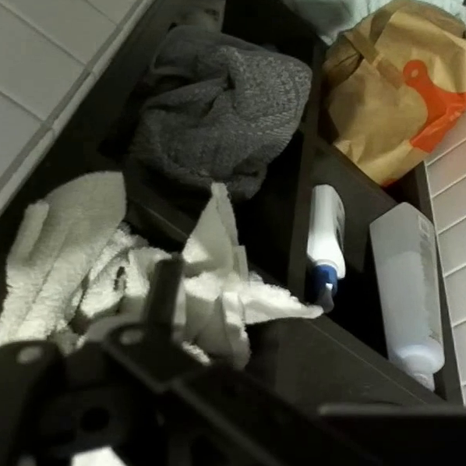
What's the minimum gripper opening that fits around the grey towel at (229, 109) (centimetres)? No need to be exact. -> 14 cm
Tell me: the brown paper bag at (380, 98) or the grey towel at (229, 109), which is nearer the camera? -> the grey towel
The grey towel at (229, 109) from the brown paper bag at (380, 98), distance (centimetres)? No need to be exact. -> 24 cm
